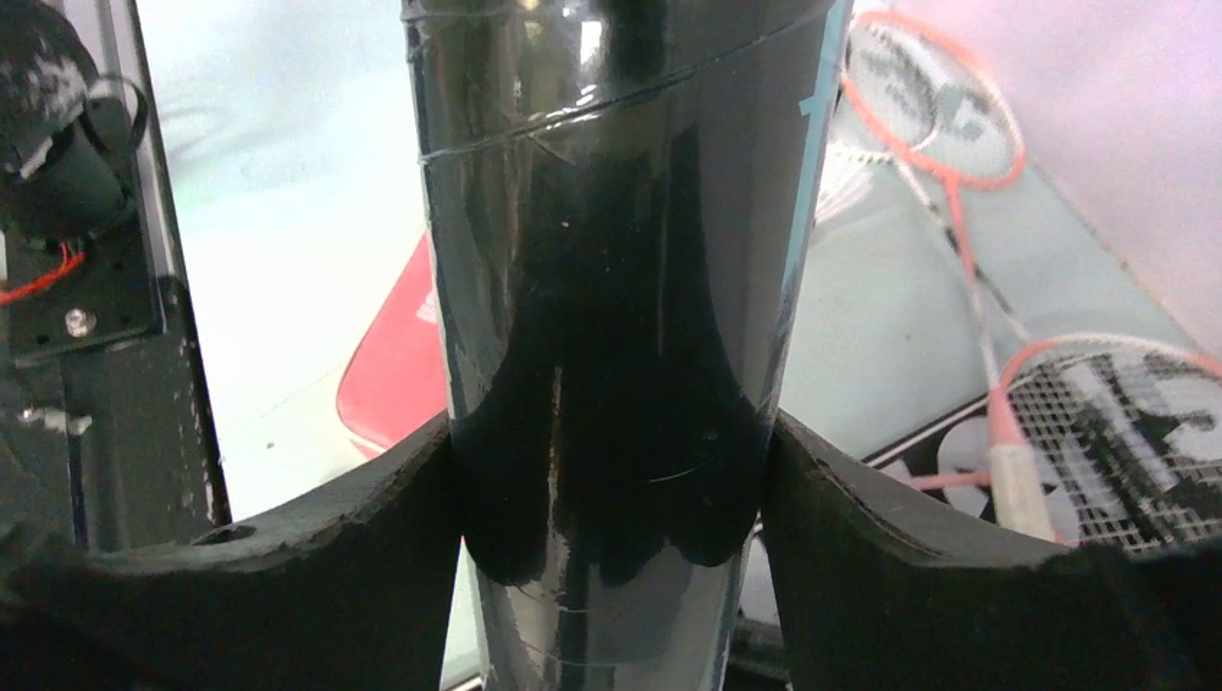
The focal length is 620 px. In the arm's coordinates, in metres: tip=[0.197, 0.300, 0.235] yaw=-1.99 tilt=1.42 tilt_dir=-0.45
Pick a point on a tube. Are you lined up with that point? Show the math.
Tube: pixel (621, 118)
Going straight down, the gripper lands at: (613, 420)
Offset right in the image ≈ -0.012 m
Offset up in the image ≈ 0.001 m
Image right, in the arm's axes = (cos(yaw), sin(yaw)) = (cos(-1.99), sin(-1.99)) = (-0.407, -0.913)
Image up, in the arm's axes = (-sin(yaw), cos(yaw)) = (0.913, -0.407)
Move = offset right · image right + offset up · image up = -0.012 · (-0.407, -0.913) + 0.001 · (0.913, -0.407) = (0.006, 0.011) m
Target = tip + move = (0.197, 0.300) + (0.006, 0.011) = (0.203, 0.311) m
Distance to move = √(0.006² + 0.011²) = 0.013 m
Lined up (within 0.02 m)? 0.013 < 0.02, so yes
